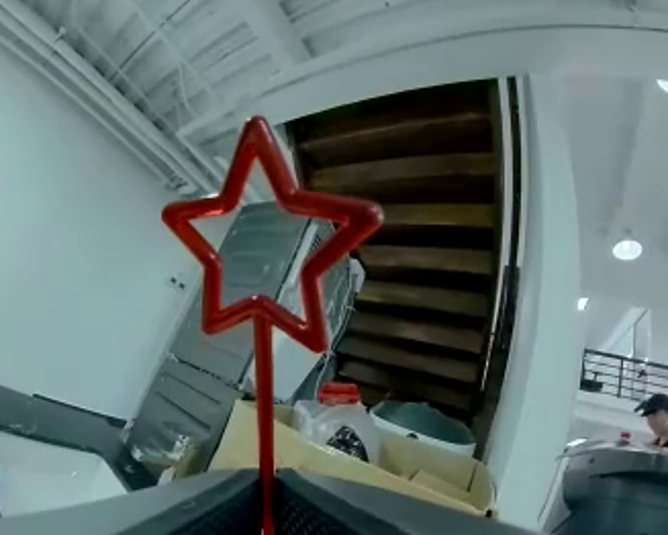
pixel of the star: (268, 256)
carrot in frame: No
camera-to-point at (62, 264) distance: 1.97 m
